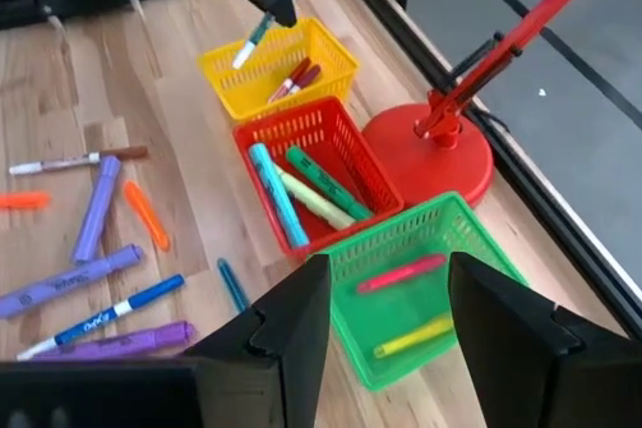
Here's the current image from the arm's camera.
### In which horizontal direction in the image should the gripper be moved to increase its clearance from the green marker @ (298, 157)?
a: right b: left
a: right

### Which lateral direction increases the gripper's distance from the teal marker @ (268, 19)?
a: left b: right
b: right

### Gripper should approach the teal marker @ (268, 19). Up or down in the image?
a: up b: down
a: up

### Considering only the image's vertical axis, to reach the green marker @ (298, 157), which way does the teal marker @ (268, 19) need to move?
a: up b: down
b: down

